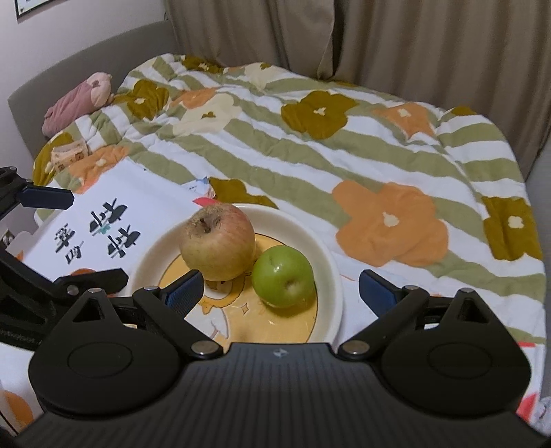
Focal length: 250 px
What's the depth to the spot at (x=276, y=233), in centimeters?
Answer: Roughly 27.5 centimeters
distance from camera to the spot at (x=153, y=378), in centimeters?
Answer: Roughly 4.2 centimeters
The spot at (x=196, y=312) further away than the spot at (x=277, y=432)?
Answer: Yes
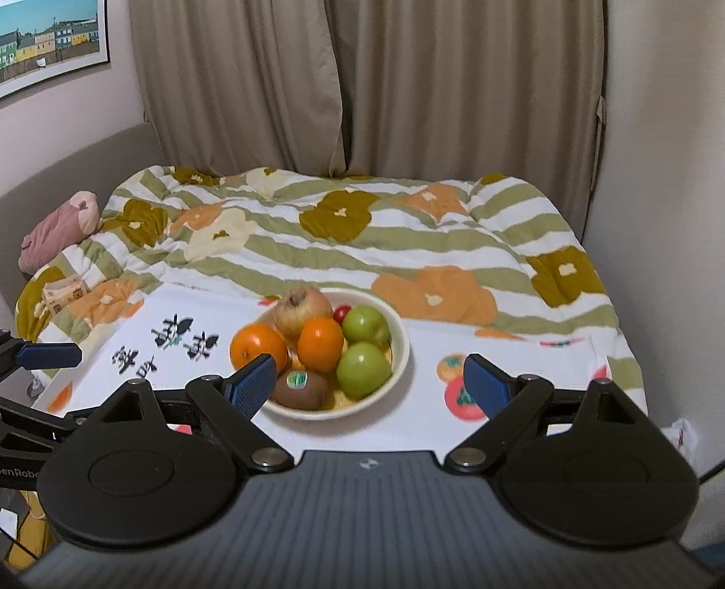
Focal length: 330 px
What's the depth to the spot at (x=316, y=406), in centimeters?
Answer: Roughly 31.6 centimeters
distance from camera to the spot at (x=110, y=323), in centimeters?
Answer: Roughly 72.6 centimeters
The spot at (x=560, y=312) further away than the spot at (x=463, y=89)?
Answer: No
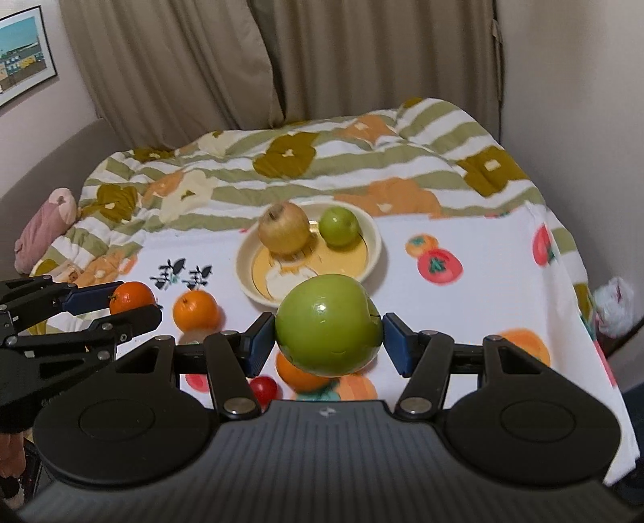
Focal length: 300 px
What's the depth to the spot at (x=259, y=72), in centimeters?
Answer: Roughly 108.4 centimeters
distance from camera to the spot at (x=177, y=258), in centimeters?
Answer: Roughly 48.6 centimeters
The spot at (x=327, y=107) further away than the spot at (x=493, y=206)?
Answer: Yes
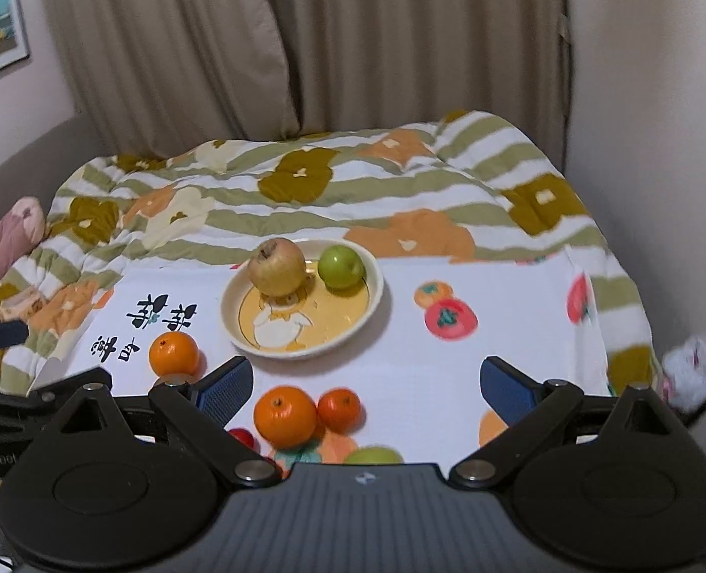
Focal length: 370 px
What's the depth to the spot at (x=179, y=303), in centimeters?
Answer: Roughly 50.6 centimeters
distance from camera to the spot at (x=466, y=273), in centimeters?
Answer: Roughly 46.6 centimeters
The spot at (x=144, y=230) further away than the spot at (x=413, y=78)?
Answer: No
